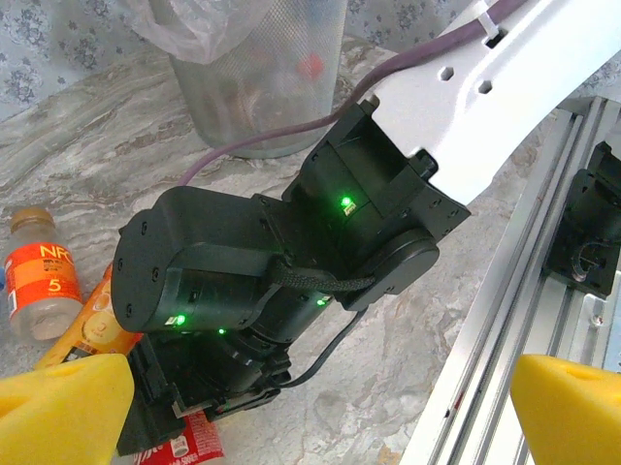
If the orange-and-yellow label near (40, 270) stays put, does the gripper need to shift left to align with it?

Yes.

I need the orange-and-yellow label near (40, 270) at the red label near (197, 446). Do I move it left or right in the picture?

right

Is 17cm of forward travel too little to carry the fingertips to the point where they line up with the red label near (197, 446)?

No.

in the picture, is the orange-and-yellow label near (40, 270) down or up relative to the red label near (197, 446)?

up

